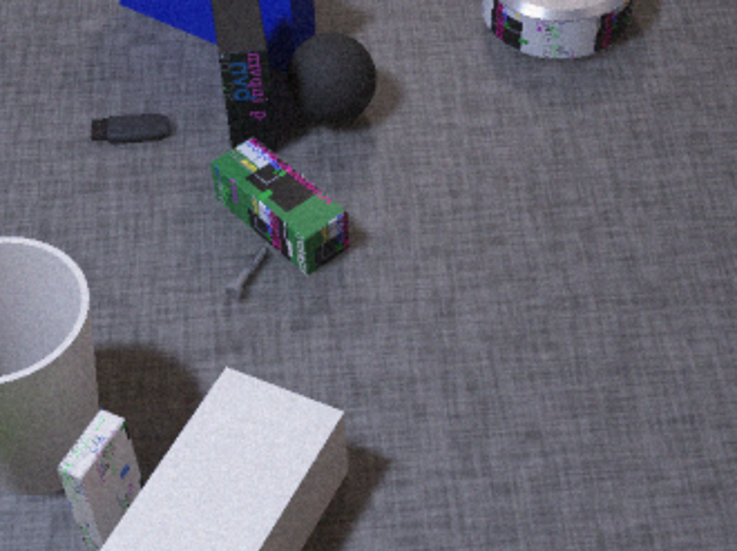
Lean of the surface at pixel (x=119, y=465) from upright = 0°
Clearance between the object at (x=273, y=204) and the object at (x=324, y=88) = 3.6 centimetres
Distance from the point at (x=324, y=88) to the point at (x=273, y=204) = 7.9 centimetres
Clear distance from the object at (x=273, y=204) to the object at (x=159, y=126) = 5.3 centimetres
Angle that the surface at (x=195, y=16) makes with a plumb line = 0°
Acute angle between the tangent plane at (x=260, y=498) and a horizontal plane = 0°
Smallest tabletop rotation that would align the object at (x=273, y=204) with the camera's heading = 40°
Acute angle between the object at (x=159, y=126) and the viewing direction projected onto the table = 88°
